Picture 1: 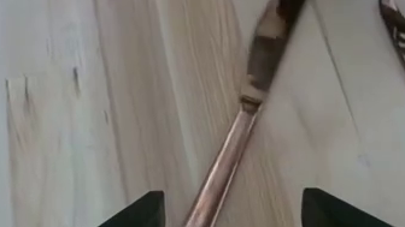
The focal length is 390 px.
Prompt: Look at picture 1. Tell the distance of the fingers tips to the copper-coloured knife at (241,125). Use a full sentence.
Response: The distance from the fingertips to the copper-coloured knife at (241,125) is 9.6 centimeters.

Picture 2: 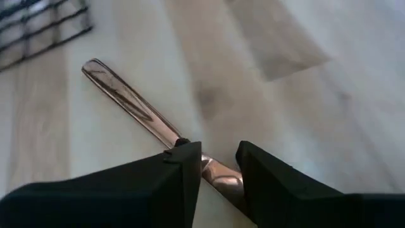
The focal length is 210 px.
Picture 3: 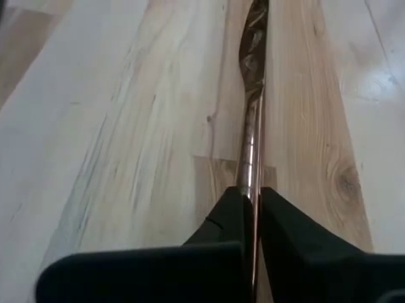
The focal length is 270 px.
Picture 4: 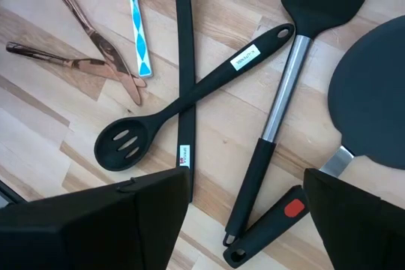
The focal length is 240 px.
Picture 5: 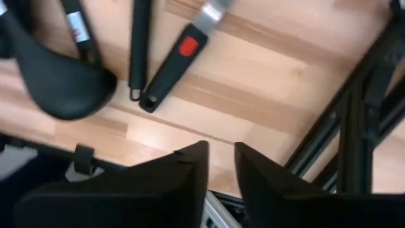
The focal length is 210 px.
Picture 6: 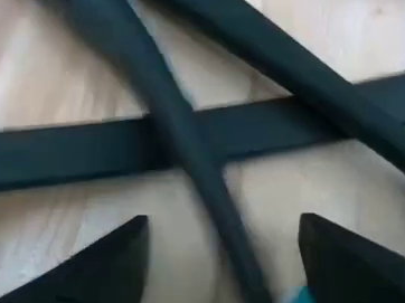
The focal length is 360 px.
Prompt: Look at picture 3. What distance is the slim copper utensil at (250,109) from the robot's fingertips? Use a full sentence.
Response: The slim copper utensil at (250,109) lies roughly 3.9 centimeters from the fingertips.

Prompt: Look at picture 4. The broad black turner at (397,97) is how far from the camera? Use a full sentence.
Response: The broad black turner at (397,97) lies at roughly 21.4 centimeters from the camera.

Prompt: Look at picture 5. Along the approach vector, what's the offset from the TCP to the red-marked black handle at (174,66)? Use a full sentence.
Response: Counting only the direction the gripper points, the red-marked black handle at (174,66) is ahead of the jaw tips by 12.5 centimeters.

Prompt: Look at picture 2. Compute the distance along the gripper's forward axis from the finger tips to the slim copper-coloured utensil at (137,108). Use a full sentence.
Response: The approach depth from the fingertips to the slim copper-coloured utensil at (137,108) is about 2.1 centimeters.

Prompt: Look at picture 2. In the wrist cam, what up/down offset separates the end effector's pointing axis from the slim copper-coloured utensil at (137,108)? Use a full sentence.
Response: In tool coordinates, the vertical delta from the gripper's pointing axis to the slim copper-coloured utensil at (137,108) is 1.6 centimeters up.

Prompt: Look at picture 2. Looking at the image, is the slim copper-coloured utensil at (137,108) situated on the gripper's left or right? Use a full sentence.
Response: Compared with the jaws, the slim copper-coloured utensil at (137,108) is off to the left.

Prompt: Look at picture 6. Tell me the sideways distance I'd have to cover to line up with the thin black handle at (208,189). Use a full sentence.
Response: To line the gripper up with the thin black handle at (208,189), it needs to move 0.6 centimeters to the left.

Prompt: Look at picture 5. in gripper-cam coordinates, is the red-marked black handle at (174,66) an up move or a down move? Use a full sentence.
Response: To be aimed dead at the red-marked black handle at (174,66), I should move in my camera view up.

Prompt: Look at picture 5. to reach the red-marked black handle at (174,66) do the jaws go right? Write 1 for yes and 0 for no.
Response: 0

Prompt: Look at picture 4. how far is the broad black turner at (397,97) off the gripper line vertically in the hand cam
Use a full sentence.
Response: Looking through the wrist camera, the vertical separation between the gripper's forward line and the broad black turner at (397,97) is 1.3 centimeters up.

